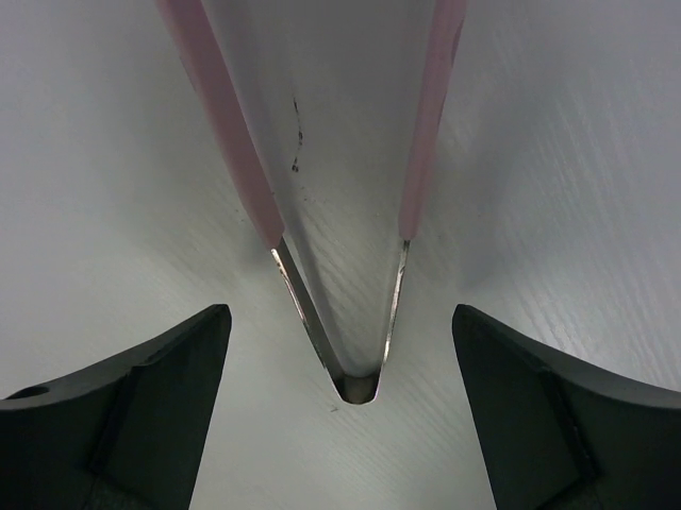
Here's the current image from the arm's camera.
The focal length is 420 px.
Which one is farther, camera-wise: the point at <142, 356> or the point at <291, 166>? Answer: point at <291, 166>
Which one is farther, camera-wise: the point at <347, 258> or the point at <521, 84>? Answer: point at <347, 258>
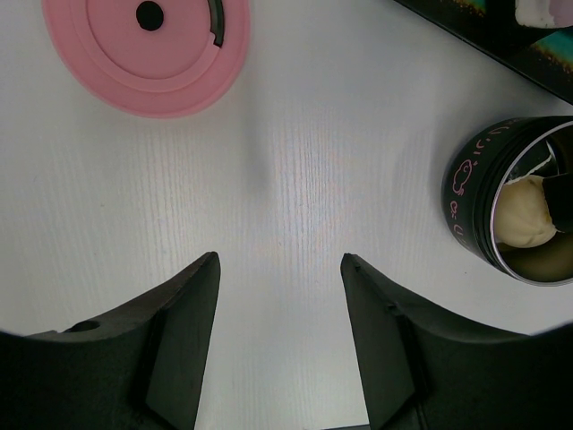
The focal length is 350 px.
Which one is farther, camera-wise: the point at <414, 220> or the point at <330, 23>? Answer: point at <414, 220>
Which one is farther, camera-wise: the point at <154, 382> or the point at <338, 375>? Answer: point at <338, 375>
